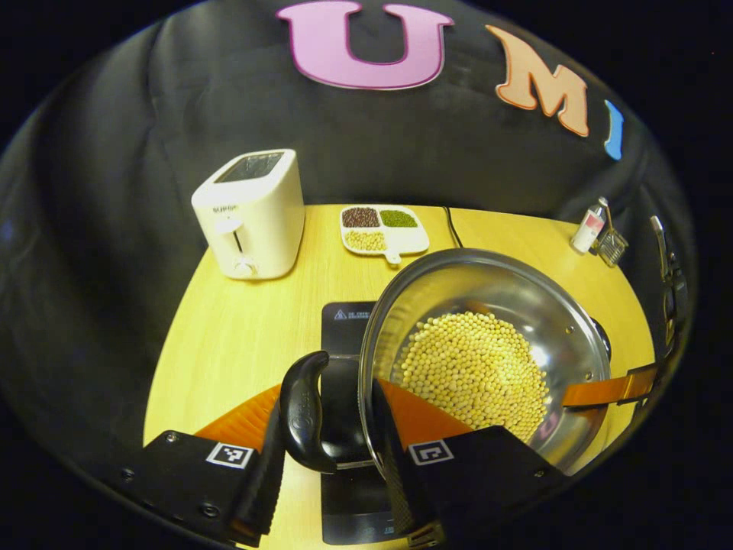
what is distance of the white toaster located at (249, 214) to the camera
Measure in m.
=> Looks like 0.260 m.
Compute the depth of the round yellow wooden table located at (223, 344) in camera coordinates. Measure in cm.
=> I'd estimate 25.2 cm.
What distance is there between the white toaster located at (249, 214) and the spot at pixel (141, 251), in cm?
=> I'd say 31.1 cm.
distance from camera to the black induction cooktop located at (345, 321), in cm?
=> Roughly 24.5 cm.
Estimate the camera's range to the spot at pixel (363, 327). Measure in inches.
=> It's roughly 9.5 in from the lens.
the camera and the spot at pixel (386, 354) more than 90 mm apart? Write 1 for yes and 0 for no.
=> 1
